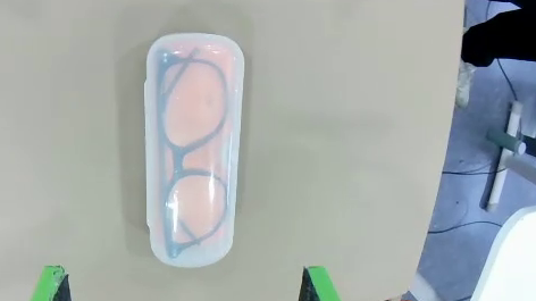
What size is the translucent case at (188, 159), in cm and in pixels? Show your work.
Physical span ≈ 15.9 cm
Edges: (183, 266), (196, 34)
Span in pixels = √((196 − 183)² + (266 − 34)²) = 232 px
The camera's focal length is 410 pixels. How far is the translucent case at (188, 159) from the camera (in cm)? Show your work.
Depth = focal length × physical span / span in pixels = 410 × 15.9 / 232 = 28.1 cm
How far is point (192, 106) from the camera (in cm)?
26.6
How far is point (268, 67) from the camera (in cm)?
27.7
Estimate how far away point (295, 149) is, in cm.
30.5
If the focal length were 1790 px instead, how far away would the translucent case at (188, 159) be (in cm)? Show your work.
Depth = focal length × physical span / span in pixels = 1790 × 15.9 / 232 = 122.7 cm
